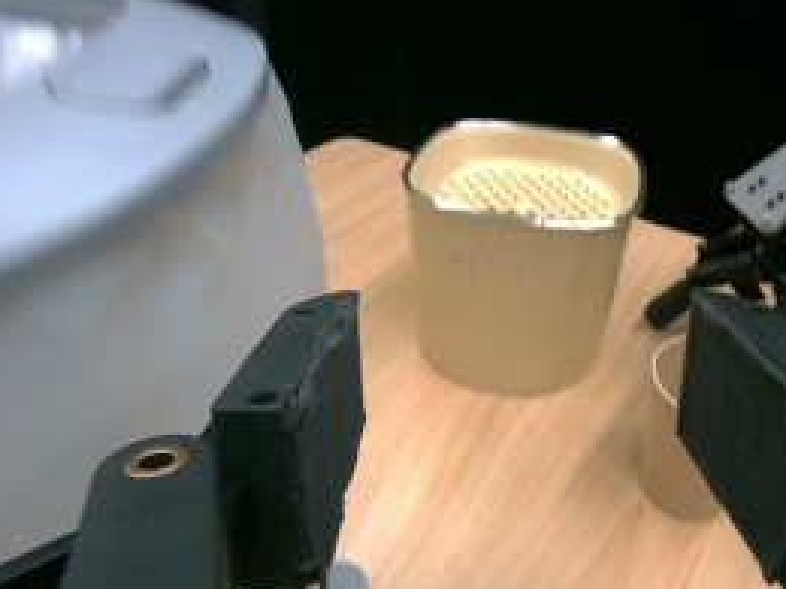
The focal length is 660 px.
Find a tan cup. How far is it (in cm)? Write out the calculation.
Pixel: (521, 188)
Edges: (524, 125), (524, 394)
Size in the image = 394 − 125 = 269 px
Physical size ≈ 18.9 cm
Depth = focal length × physical size ÷ size in the image = 660 × 18.9 ÷ 269 = 46.4 cm
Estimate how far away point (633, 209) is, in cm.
37.1
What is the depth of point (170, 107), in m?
0.12
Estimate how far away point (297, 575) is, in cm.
8.1
